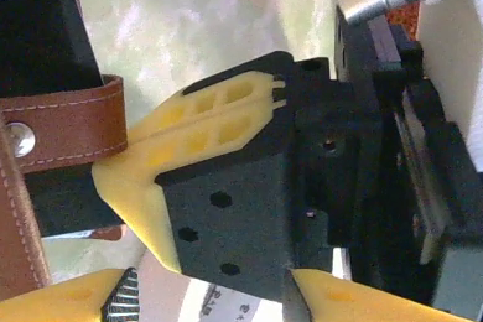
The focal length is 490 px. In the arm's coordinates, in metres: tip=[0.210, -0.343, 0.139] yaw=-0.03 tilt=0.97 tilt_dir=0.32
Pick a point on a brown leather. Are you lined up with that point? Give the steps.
Brown leather: at (77, 128)
Going straight down, the gripper lands at: (18, 185)
Offset right in the image: about 0.013 m
Offset up in the image: about 0.015 m
Image right, in the arm's axes = (cos(yaw), sin(yaw)) = (cos(-0.03), sin(-0.03)) = (1.000, -0.030)
Image up, in the arm's axes = (-sin(yaw), cos(yaw)) = (0.030, 1.000)
Move = offset right * image right + offset up * image up = 0.013 * (1.000, -0.030) + 0.015 * (0.030, 1.000) = (0.013, 0.015) m
New position = tip + move = (0.210, -0.343) + (0.013, 0.015) = (0.223, -0.328) m
Distance to move = sqrt(0.013^2 + 0.015^2) = 0.01985 m
Lined up (within 0.02 m)? 0.01985 < 0.02, so yes
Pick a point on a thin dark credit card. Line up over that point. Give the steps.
Thin dark credit card: at (34, 35)
Going straight down, the gripper lands at: (18, 185)
Offset right in the image: about 0.006 m
Offset up in the image: about 0.041 m
Image right, in the arm's axes = (cos(yaw), sin(yaw)) = (cos(-0.03), sin(-0.03)) = (1.000, -0.030)
Image up, in the arm's axes = (-sin(yaw), cos(yaw)) = (0.030, 1.000)
Move = offset right * image right + offset up * image up = 0.006 * (1.000, -0.030) + 0.041 * (0.030, 1.000) = (0.007, 0.041) m
New position = tip + move = (0.210, -0.343) + (0.007, 0.041) = (0.217, -0.302) m
Distance to move = sqrt(0.007^2 + 0.041^2) = 0.042 m
Already lined up (within 0.02 m)? 0.042 >= 0.02, so no
